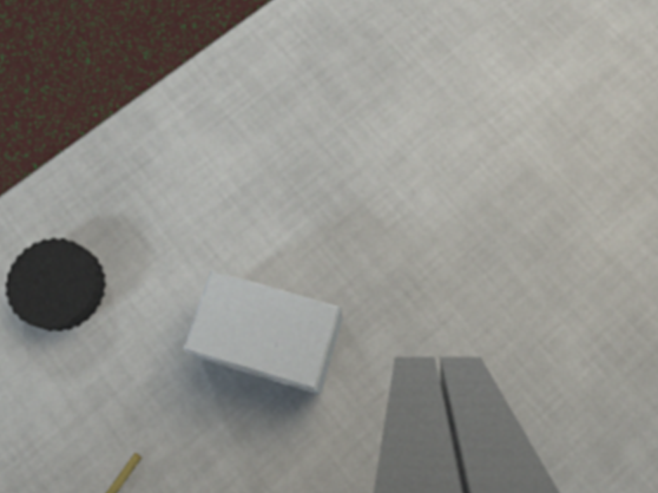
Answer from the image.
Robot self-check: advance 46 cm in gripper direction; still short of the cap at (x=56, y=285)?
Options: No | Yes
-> No
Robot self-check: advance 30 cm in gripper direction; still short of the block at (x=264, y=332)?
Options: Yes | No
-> No
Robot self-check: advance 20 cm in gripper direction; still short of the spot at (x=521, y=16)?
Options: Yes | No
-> Yes
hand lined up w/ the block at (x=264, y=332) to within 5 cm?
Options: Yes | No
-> No
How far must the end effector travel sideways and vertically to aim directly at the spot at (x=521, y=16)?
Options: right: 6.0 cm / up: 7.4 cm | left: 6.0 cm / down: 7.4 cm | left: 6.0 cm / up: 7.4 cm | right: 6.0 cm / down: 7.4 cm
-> right: 6.0 cm / up: 7.4 cm
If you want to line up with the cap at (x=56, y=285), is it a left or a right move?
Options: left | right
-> left
